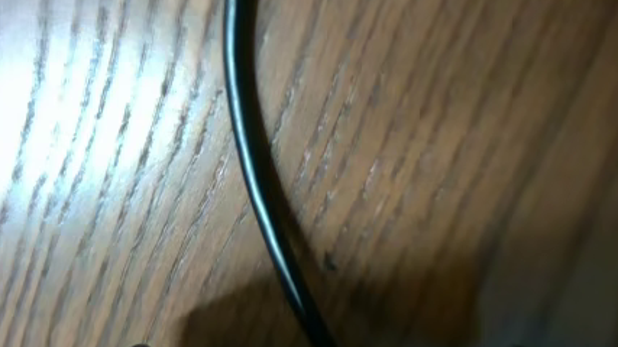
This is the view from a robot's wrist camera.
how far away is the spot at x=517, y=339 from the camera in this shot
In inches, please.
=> 4.0 in from the camera.
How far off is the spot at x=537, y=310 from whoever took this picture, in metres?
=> It's 0.100 m away.
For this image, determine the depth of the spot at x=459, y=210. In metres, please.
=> Approximately 0.097 m.
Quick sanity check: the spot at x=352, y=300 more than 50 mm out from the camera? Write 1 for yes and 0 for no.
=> 1
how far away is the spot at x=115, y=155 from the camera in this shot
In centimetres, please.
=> The depth is 9.6 cm.
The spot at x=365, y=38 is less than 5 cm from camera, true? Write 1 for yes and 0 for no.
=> 0
